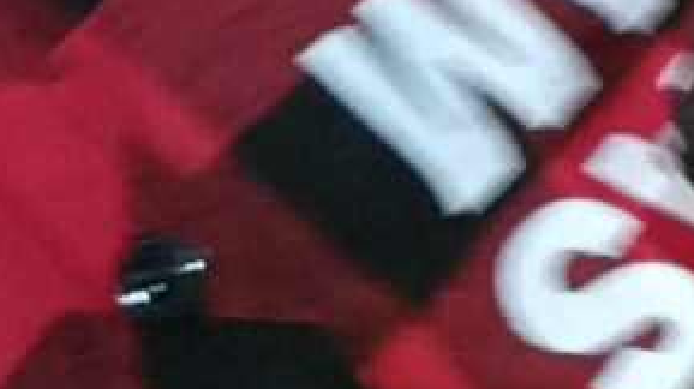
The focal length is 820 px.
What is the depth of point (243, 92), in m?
0.121
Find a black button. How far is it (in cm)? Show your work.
Location: (164, 274)
Opposite edges: (122, 272), (205, 286)
Span in pixels = sqrt((205 - 122)^2 + (286 - 272)^2) = 84 px
Actual span ≈ 1.2 cm
Distance from the camera = focal length * actual span / span in pixels = 820 * 1.2 / 84 = 11.7 cm
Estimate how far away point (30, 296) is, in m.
0.111
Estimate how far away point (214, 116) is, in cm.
12.0
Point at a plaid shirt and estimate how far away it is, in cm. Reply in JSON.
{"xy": [10, 46], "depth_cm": 12.8}
